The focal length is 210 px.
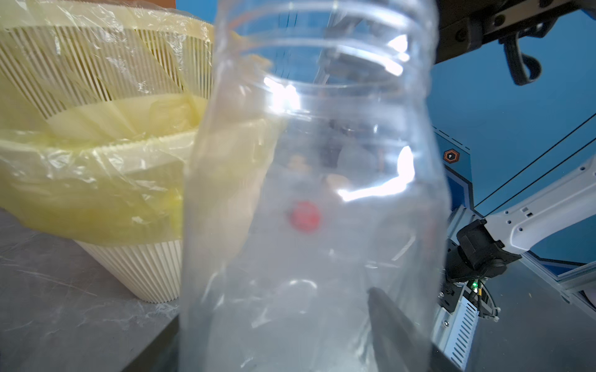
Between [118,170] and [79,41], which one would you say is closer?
[118,170]

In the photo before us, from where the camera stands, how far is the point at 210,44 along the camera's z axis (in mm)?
310

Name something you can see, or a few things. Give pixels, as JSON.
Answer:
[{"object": "jar", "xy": [316, 193]}]

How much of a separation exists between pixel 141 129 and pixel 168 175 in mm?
276

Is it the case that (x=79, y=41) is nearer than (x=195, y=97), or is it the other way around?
(x=79, y=41)

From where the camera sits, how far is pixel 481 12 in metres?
0.14

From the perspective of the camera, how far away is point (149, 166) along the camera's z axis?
0.370ft

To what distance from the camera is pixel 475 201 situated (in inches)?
26.49

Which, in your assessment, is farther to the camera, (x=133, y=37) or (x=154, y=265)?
(x=133, y=37)

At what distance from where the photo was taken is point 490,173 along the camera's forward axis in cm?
62.5

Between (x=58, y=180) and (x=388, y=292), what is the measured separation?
0.40 m

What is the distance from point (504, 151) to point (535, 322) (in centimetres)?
40.1

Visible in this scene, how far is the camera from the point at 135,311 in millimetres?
302

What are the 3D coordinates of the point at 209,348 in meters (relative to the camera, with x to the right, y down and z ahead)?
(-0.034, 0.065, 0.087)

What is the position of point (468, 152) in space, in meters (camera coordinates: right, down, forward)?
(0.554, -0.089, 0.649)

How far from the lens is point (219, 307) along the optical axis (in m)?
0.16

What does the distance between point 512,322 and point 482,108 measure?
512 mm

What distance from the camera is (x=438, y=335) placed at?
0.40 metres
